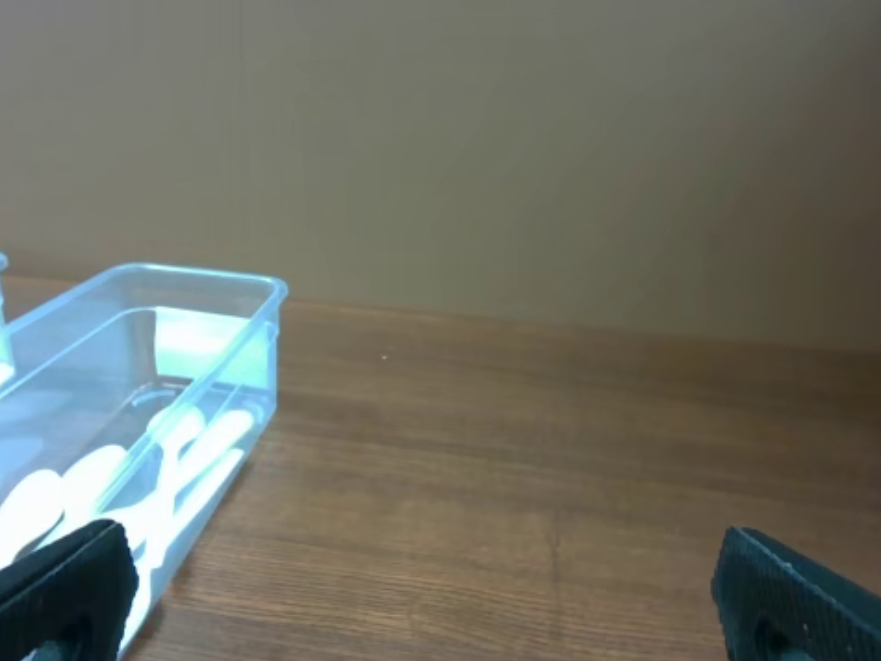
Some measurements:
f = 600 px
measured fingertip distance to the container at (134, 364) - 420 mm
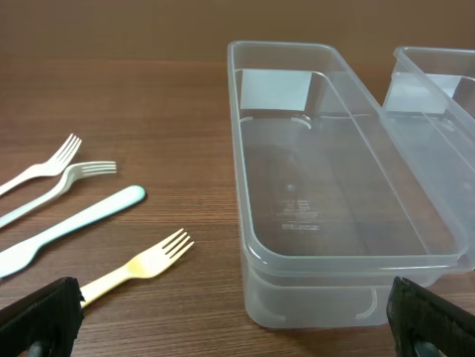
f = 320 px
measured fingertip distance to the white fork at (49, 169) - 316 mm
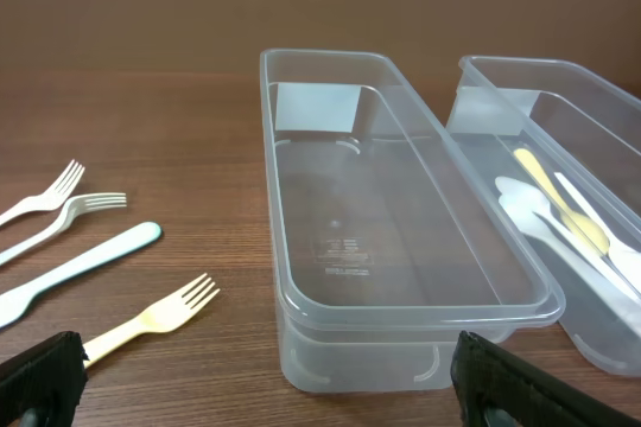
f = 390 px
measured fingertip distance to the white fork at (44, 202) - 317 mm
